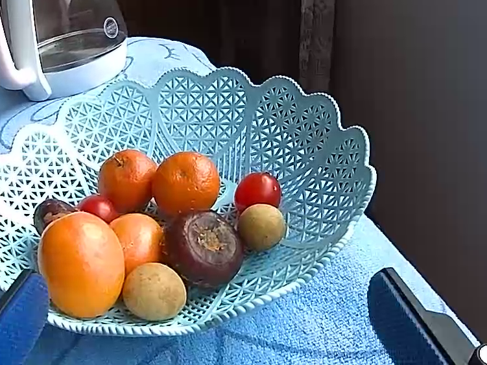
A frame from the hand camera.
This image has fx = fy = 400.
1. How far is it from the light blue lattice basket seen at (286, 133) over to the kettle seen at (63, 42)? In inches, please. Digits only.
11.0
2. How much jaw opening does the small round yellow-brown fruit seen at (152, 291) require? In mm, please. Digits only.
26
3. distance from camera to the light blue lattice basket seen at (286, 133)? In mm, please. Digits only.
256
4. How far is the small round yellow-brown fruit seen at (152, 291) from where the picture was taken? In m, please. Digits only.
0.157
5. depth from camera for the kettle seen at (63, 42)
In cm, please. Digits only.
40.6
